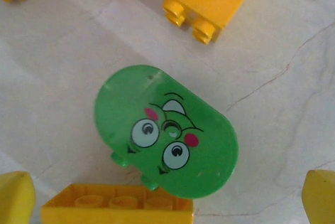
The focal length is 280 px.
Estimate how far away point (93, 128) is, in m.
0.146
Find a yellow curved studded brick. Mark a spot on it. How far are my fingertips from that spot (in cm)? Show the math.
Where the fingertips would meet: pixel (167, 186), depth ≈ 9.3 cm
Yellow curved studded brick: pixel (116, 222), depth ≈ 11.2 cm
Ahead = object depth - fingertip depth = 11.2 - 9.3 = 1.9 cm
Right of the fingertips ≈ -2.0 cm
Down from the fingertips ≈ 2.2 cm
Total distance = √(ahead² + right² + down²) = √(1.9² + (-2.0)² + 2.2²) = 3.5 cm
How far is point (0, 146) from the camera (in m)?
0.150
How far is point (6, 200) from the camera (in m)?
0.078
